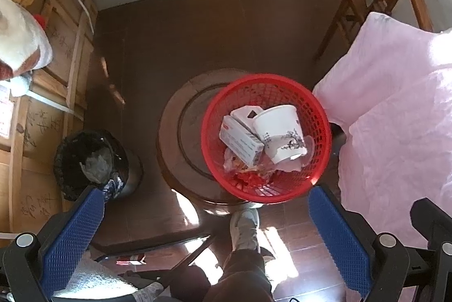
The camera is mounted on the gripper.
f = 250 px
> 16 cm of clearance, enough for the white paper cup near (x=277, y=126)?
Yes
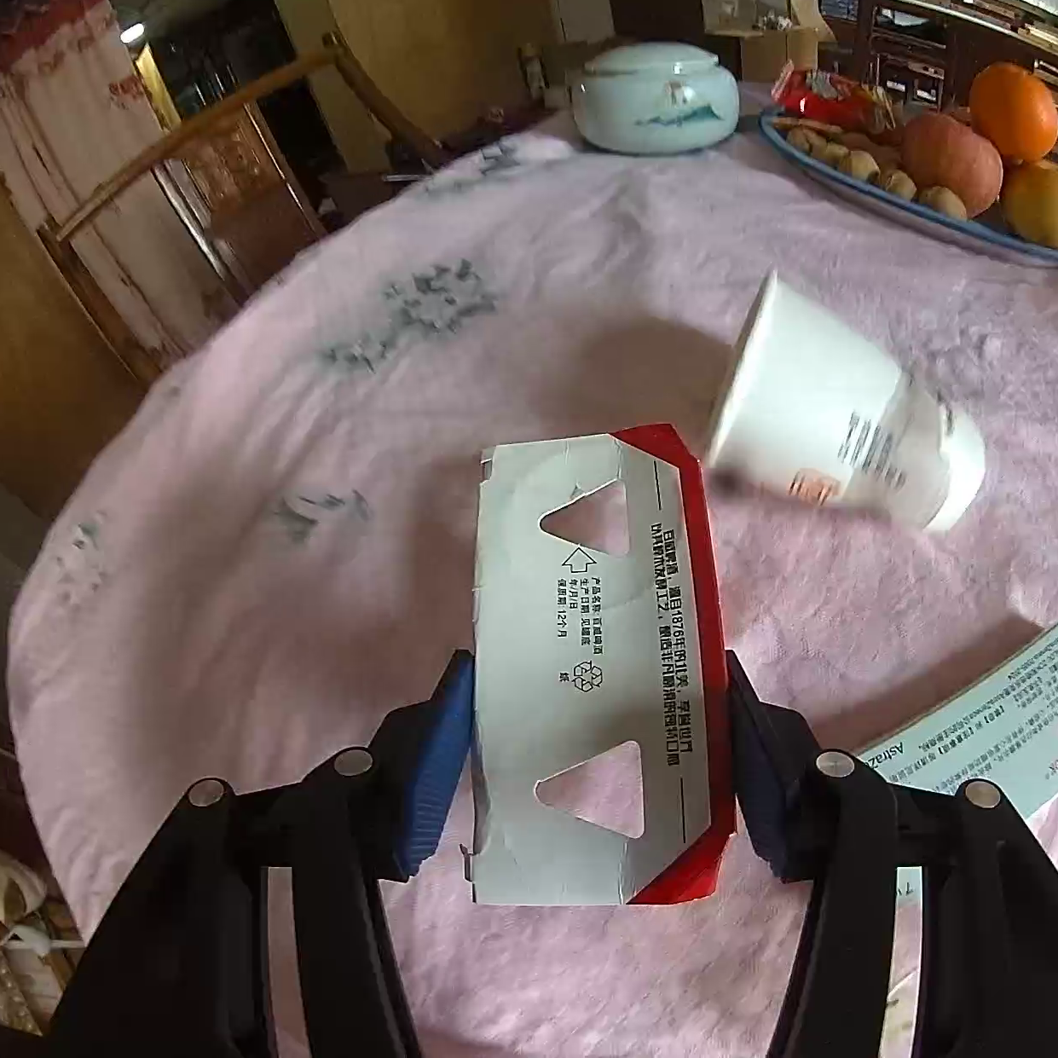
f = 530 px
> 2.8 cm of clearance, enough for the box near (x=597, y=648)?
No
